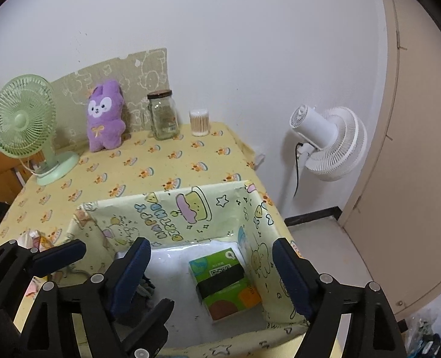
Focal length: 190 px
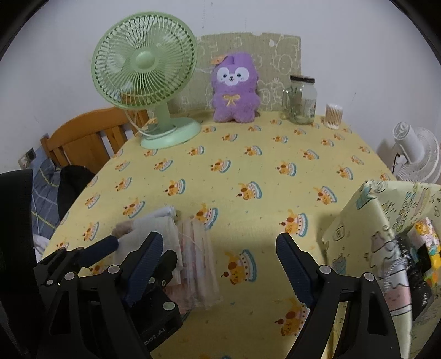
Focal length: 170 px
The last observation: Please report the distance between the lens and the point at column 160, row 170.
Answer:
31.3 centimeters
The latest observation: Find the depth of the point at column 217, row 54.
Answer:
41.0 centimeters
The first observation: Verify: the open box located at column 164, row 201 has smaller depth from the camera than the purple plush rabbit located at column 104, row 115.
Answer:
yes
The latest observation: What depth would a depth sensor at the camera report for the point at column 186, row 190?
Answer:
26.1 centimeters
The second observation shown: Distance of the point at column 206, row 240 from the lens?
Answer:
18.6 centimeters
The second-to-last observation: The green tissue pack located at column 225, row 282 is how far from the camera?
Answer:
16.5 centimeters
